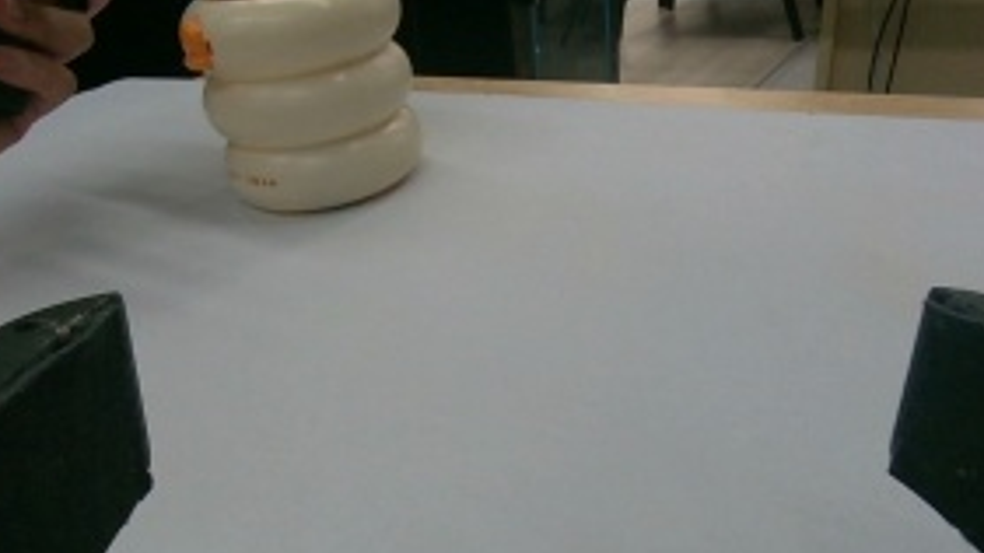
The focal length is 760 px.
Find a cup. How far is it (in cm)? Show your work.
Location: (309, 85)
Endpoints: (208, 121), (406, 62)
Apparent size = sqrt((406 - 208)**2 + (121 - 62)**2) = 207 px
Physical size ~ 9.8 cm
Depth = focal length * physical size / apparent size = 760 * 9.8 / 207 = 36.0 cm
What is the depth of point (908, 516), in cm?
17.5
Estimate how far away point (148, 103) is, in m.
0.631
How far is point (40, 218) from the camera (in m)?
0.422
